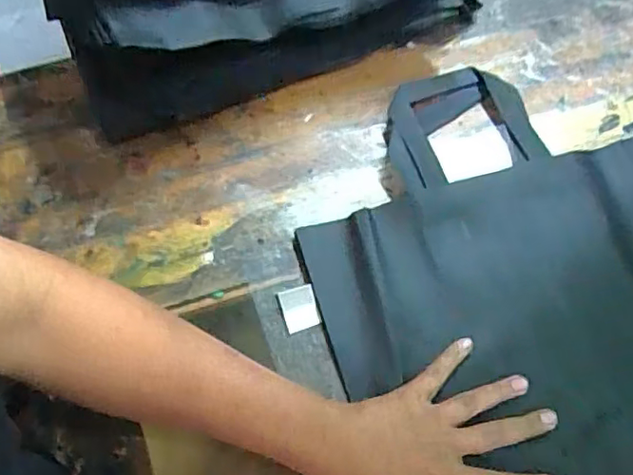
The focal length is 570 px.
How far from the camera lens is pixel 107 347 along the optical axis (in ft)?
1.18

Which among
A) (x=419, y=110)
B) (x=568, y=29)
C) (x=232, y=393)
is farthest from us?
(x=568, y=29)

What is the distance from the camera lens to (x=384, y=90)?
59.7cm

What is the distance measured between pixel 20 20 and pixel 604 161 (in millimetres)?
609

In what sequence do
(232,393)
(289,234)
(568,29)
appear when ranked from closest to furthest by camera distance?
(232,393) → (289,234) → (568,29)

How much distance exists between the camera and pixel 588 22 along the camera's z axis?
655 mm

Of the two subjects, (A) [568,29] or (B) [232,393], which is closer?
(B) [232,393]

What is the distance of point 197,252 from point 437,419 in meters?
0.25

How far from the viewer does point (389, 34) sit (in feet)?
1.89

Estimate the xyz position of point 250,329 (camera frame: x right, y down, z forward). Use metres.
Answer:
(-0.057, 0.080, 0.484)

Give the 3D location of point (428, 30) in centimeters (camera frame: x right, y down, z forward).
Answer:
(11.3, -20.8, 62.0)

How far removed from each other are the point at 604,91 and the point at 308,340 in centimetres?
40.5

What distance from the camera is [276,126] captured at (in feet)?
1.92

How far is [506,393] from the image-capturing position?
0.45 metres

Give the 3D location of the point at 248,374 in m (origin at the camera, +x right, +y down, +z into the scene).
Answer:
(-0.048, 0.096, 0.386)

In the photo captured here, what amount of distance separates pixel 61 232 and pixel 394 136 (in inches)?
12.92

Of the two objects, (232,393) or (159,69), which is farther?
(159,69)

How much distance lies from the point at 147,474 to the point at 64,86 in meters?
0.40

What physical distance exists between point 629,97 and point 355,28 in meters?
0.29

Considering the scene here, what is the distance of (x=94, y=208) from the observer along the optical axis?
20.92 inches

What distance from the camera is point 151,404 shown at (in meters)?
0.37

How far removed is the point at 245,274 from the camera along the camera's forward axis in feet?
1.66
